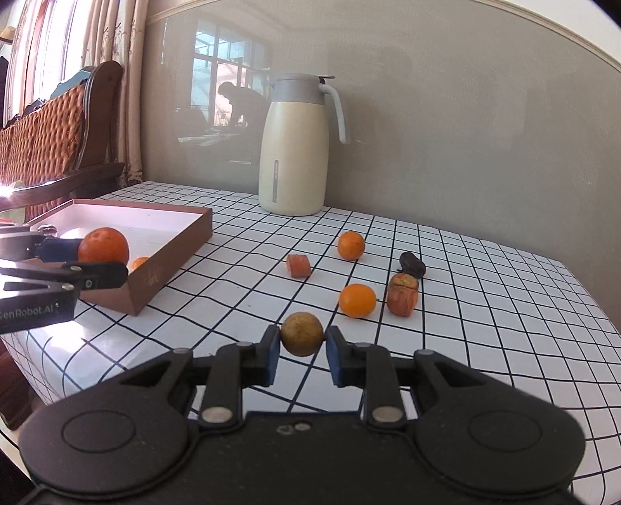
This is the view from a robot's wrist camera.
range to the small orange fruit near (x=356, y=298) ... 27 centimeters
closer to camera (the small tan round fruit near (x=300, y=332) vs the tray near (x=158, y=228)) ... the small tan round fruit
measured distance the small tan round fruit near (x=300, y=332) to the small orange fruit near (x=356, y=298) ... 15 centimeters
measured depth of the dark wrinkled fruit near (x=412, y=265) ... 36 centimeters
